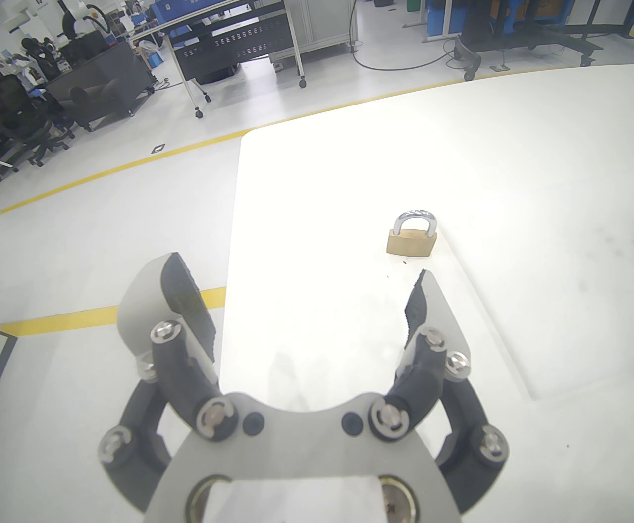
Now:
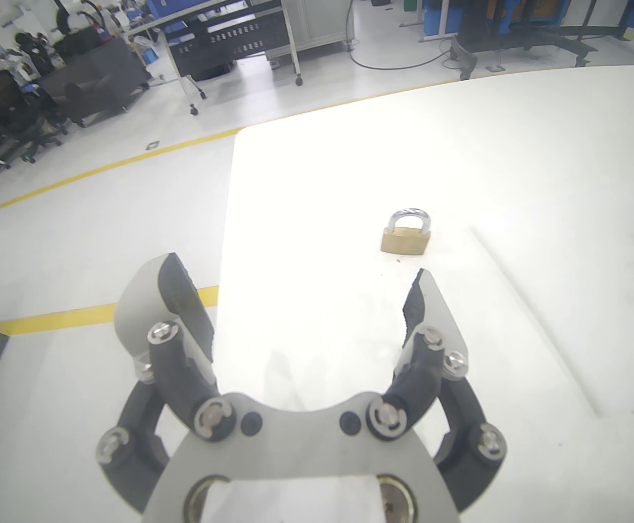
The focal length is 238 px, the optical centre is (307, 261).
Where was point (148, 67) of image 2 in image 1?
[154, 71]
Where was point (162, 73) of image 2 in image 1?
[167, 77]
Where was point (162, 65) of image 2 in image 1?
[167, 69]
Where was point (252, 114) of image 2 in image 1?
[256, 117]
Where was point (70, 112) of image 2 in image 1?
[77, 116]
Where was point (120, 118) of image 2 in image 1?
[126, 121]
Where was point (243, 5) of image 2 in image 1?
[247, 8]
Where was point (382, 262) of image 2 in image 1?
[387, 264]
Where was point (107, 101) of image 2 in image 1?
[113, 105]
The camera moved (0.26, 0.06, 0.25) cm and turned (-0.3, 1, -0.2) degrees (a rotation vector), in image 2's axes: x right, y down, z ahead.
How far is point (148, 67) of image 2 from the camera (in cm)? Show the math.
Same point in image 1: (154, 71)
Lens distortion: too large to triangulate
Depth ≈ 385.4 cm
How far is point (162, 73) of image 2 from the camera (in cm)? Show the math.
Same point in image 1: (167, 77)
Lens distortion: too large to triangulate
Depth ≈ 339.0 cm
